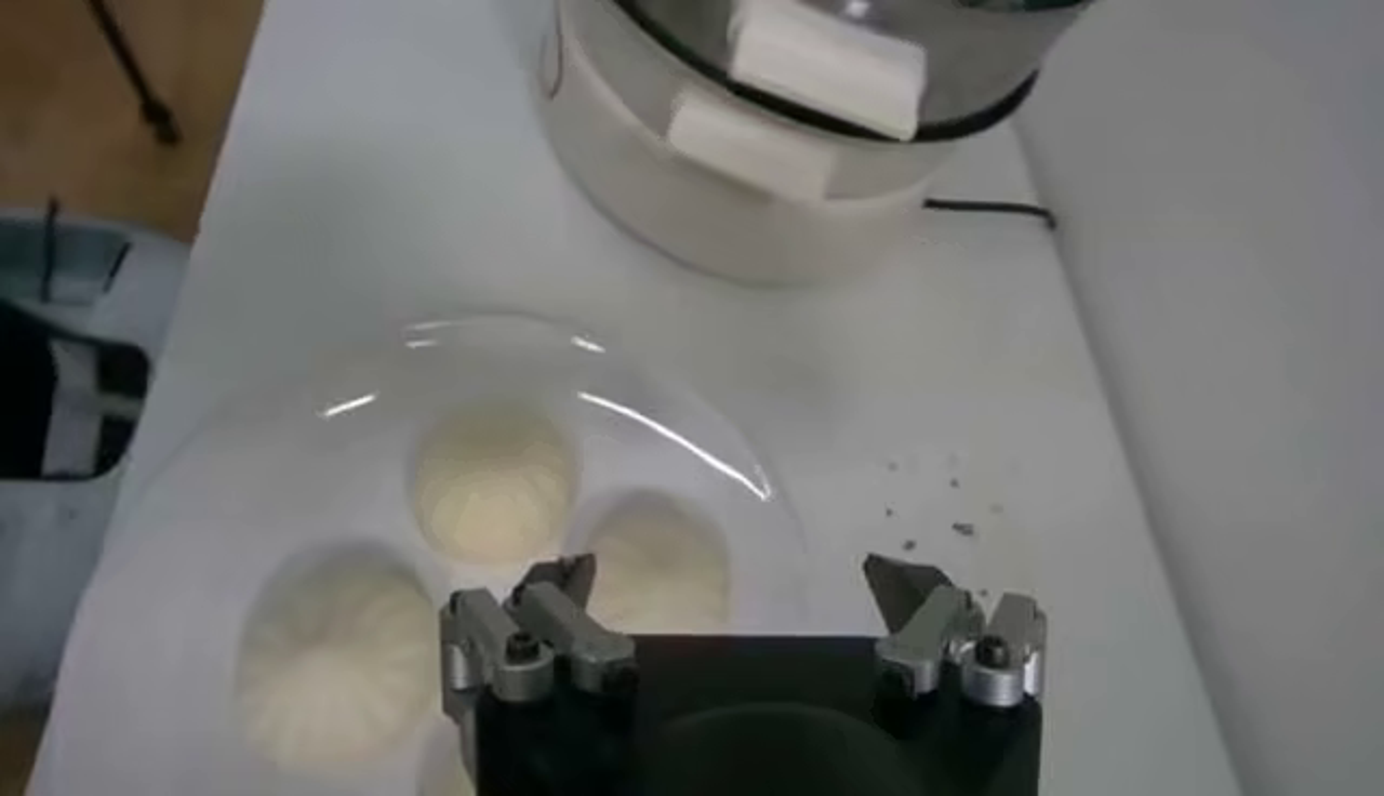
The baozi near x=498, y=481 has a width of 7.9 centimetres.
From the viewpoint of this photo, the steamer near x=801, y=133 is 32.5 centimetres away.
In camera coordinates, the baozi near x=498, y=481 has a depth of 36.6 centimetres.
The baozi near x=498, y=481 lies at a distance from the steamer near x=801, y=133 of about 22.4 centimetres.
